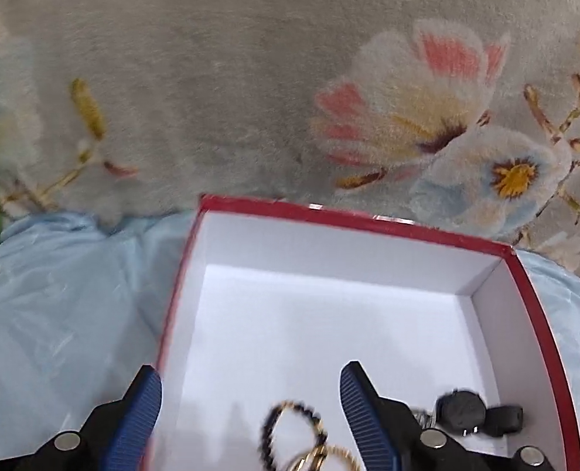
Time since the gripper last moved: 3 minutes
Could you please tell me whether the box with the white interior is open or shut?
The box is open.
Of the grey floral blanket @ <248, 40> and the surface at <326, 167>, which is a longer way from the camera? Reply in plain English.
The farther one is the surface at <326, 167>.
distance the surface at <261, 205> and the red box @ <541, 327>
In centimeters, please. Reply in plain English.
Straight line: 29.0 cm.
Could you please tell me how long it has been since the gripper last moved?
It has been 3 minutes since the gripper last moved.
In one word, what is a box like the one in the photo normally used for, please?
Storage
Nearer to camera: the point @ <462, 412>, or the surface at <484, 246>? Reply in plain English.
The point @ <462, 412> is the nearer one.
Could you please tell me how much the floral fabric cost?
I can't tell from the photo.
